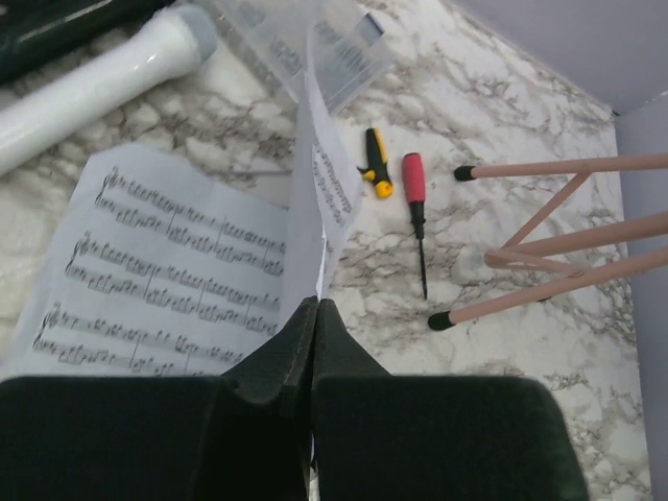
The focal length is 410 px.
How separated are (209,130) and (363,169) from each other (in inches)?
6.25

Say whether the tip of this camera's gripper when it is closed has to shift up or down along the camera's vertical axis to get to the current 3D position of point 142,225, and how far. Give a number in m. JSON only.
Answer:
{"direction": "up", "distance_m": 0.042}

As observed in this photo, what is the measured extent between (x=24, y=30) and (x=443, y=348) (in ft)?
1.479

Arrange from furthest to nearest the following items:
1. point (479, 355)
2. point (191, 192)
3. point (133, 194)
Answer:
point (479, 355)
point (191, 192)
point (133, 194)

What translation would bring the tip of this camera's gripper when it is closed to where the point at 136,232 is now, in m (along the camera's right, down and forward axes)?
(-0.148, -0.037, 0.164)

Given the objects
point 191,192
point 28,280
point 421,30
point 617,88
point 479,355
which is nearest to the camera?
point 28,280

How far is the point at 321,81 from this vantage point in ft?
1.275

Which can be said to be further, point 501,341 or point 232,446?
point 501,341

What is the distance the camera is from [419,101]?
507 millimetres

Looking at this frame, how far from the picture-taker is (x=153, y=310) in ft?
1.021

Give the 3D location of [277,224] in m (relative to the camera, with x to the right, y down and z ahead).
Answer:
(-0.056, -0.028, 0.378)

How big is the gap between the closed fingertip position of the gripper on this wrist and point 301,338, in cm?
4.6

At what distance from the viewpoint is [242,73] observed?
1.270ft

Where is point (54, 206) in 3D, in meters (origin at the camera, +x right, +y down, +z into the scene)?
(-0.203, -0.036, 0.291)

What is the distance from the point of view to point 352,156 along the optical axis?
1.432ft

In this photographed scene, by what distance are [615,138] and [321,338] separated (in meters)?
0.886

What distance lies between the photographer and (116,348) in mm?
294

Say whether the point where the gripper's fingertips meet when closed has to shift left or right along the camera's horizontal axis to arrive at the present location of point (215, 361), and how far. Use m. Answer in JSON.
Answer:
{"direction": "left", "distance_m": 0.091}

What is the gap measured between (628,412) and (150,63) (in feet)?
2.537

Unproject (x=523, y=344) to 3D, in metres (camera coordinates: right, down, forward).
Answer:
(0.240, 0.115, 0.525)

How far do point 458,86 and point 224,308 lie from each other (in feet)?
1.423

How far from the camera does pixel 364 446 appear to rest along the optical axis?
3.0 centimetres

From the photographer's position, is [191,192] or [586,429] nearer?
[191,192]

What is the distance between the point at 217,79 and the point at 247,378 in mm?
361

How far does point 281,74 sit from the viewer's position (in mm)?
370

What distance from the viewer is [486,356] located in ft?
1.600

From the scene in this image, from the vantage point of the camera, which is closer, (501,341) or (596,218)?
(501,341)
